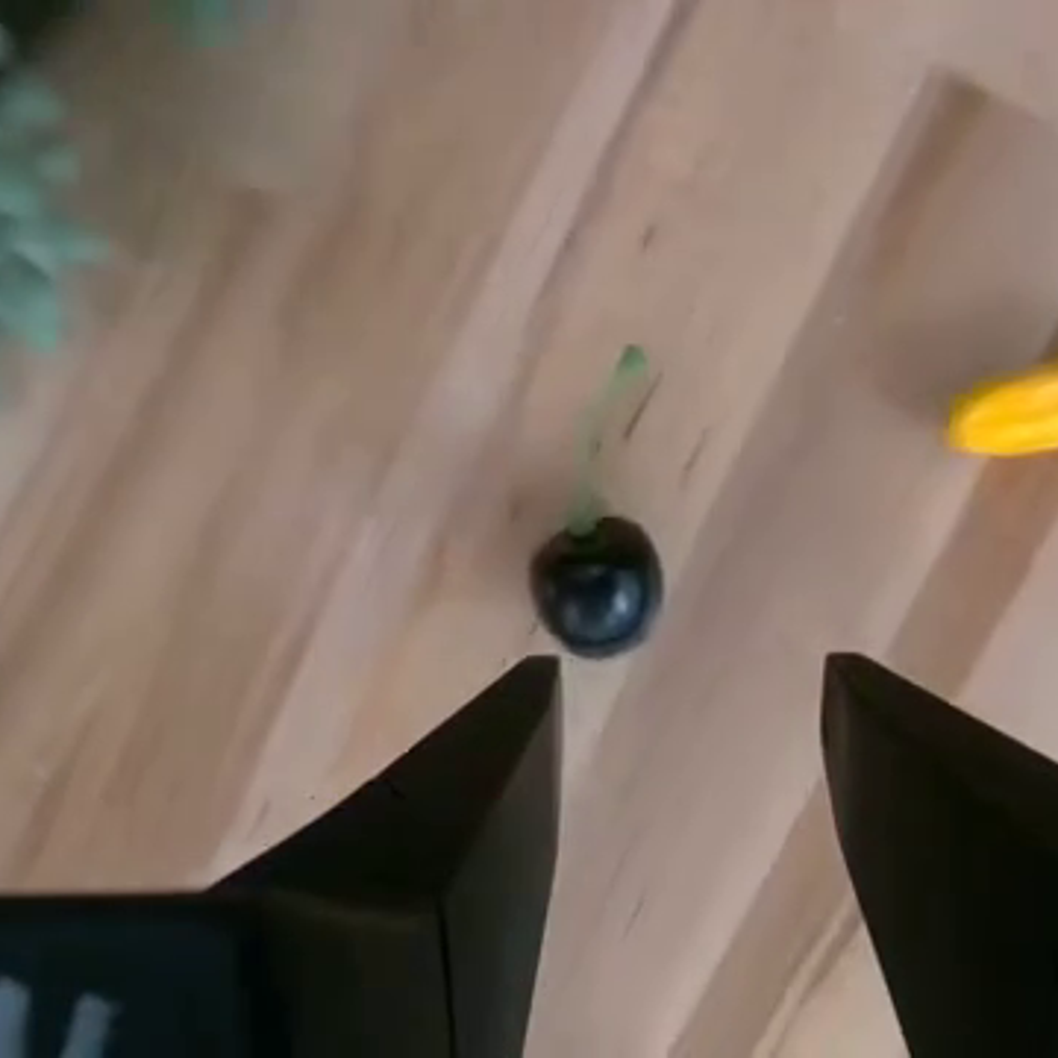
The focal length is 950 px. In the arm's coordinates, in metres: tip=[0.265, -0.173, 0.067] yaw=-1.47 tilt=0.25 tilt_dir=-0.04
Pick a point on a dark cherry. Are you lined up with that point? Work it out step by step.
Dark cherry: pixel (592, 568)
Spot straight below the gripper: (662, 598)
Gap right in the picture ≈ -0.012 m
Gap up in the picture ≈ 0.006 m
Picture right, in the arm's axes = (cos(yaw), sin(yaw)) = (cos(-1.47), sin(-1.47)) = (0.101, -0.995)
Picture up, in the arm's axes = (-sin(yaw), cos(yaw)) = (0.995, 0.101)
Move = gap right · picture right + gap up · picture up = -0.012 · (0.101, -0.995) + 0.006 · (0.995, 0.101) = (0.005, 0.013) m
Target = tip + move = (0.265, -0.173) + (0.005, 0.013) = (0.270, -0.160) m
Distance to move = √(0.005² + 0.013²) = 0.014 m
Lined up (within 0.02 m)? 0.014 < 0.02, so yes
